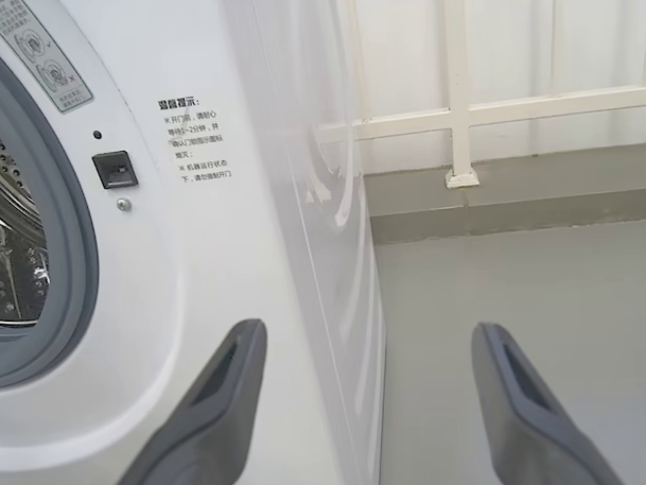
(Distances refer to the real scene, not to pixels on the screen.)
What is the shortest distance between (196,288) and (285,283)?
5.7cm

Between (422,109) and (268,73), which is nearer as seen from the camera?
(268,73)

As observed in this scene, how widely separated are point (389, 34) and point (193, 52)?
79.5cm

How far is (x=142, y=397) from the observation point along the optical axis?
15.76 inches

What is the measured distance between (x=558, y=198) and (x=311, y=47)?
714mm

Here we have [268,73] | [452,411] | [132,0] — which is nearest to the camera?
[132,0]

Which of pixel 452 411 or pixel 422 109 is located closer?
pixel 452 411

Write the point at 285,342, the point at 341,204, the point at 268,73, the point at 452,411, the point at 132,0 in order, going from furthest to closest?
1. the point at 452,411
2. the point at 341,204
3. the point at 285,342
4. the point at 268,73
5. the point at 132,0

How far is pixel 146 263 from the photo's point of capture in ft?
1.150

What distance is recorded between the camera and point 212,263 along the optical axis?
32.0cm

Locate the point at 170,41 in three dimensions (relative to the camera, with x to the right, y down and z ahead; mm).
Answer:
(-74, -98, 260)

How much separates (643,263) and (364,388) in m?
0.570

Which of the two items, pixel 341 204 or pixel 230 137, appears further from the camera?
pixel 341 204

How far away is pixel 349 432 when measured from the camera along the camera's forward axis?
1.457 feet

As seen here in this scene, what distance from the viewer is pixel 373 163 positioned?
114.6 centimetres

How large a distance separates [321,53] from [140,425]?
1.071ft

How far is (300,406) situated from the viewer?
369 mm

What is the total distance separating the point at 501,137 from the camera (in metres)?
1.096

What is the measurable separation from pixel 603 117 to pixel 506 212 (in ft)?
1.035

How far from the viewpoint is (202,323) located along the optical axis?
344mm

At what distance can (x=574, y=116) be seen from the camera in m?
1.051

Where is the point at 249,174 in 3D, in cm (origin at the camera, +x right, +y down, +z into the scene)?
(-3.9, -3.7, 28.9)

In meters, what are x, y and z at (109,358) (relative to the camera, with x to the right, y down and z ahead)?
(-0.158, 0.087, 0.397)
